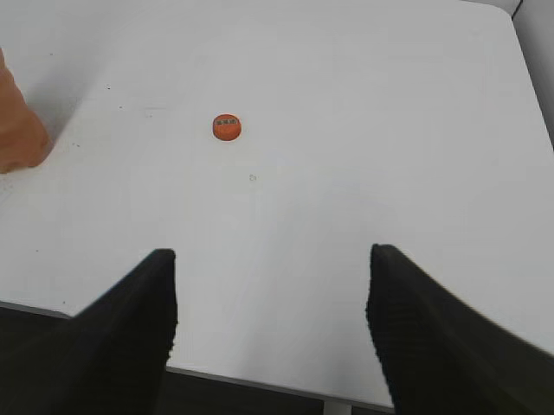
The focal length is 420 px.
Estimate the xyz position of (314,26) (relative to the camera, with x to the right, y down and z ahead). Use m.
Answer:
(0.047, -0.221, 0.569)

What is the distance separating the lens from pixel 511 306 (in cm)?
34.6

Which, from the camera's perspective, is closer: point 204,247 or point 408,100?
point 204,247

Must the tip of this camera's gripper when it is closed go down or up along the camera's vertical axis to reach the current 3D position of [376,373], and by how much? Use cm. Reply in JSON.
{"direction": "down", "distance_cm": 10.6}

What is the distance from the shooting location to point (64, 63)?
1.632ft

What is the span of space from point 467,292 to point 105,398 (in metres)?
0.338

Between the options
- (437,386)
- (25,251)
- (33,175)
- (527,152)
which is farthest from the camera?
(527,152)

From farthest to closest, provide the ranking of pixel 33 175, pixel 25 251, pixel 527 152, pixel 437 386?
pixel 527 152
pixel 33 175
pixel 25 251
pixel 437 386

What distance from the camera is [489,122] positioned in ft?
1.554

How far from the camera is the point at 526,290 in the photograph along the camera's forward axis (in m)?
0.355

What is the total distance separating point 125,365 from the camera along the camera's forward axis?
3.24 inches

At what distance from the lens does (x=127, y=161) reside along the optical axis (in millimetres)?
415

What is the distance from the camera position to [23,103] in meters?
0.370

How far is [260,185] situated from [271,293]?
0.110 metres

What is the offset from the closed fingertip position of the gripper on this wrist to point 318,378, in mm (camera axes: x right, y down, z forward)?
(30, 108, 185)

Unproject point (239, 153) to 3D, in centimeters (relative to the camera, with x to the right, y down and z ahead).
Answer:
(-4.0, -3.9, 42.9)

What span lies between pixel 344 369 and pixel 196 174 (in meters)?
0.219

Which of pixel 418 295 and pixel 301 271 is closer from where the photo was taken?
pixel 418 295

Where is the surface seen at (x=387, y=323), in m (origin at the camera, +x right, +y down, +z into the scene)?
(0.027, 0.032, 0.105)

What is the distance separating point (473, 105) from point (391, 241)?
219 mm

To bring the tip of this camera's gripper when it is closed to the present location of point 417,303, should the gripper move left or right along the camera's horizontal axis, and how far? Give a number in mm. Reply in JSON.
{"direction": "right", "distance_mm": 30}

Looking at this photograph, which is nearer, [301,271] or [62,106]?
[301,271]

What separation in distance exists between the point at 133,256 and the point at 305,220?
15.1 cm

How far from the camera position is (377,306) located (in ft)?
0.367

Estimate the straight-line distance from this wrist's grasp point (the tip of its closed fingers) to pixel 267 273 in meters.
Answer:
0.235

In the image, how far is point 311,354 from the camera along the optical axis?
1.035ft

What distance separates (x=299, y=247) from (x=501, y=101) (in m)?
0.311
